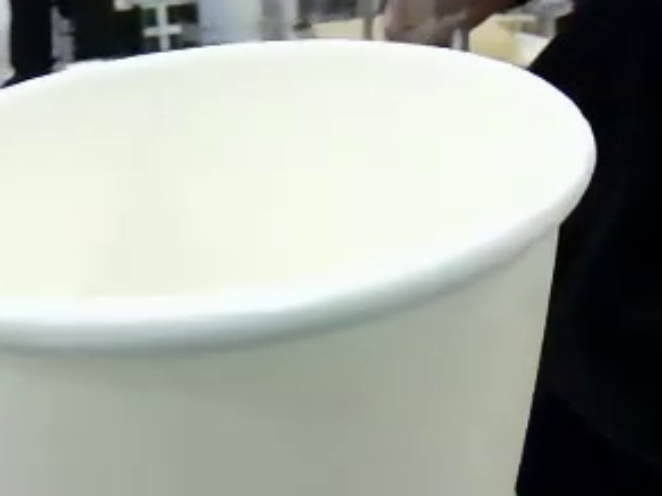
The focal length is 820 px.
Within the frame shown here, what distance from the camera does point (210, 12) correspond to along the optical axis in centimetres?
447.0

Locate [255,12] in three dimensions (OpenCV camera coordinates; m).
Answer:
(-0.399, -1.314, 4.490)

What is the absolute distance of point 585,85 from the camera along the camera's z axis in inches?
17.29

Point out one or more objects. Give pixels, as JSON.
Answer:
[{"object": "tall white paper cup", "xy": [221, 381]}]

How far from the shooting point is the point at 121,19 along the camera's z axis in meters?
4.25

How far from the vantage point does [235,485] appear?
6.7 centimetres

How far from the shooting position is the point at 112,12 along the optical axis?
4018 mm

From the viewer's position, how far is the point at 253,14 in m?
4.49

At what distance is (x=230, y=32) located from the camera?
14.799ft

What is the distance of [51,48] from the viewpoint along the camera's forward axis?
13.983ft
